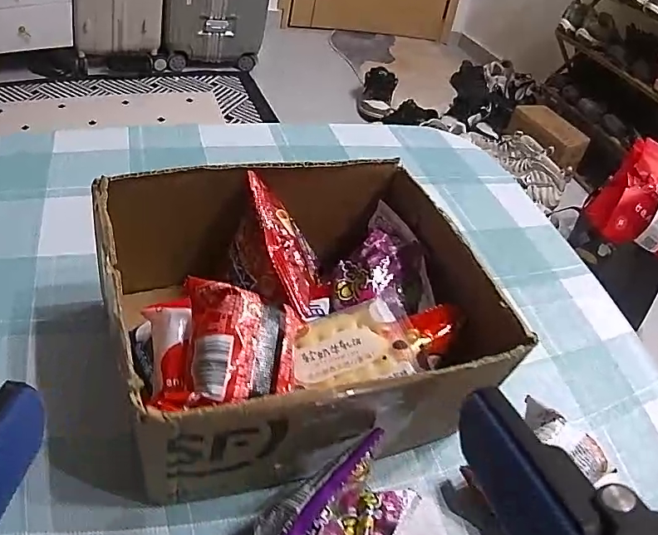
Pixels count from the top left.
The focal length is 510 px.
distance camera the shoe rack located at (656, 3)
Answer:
Approx. 134.2cm
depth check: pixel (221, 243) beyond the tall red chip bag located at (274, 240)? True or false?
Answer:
True
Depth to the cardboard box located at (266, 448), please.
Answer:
Approx. 24.7cm
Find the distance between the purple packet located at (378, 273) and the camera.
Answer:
Approx. 36.4cm
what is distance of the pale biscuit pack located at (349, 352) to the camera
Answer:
Approx. 28.4cm
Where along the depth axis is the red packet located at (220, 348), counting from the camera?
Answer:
Approx. 25.1cm
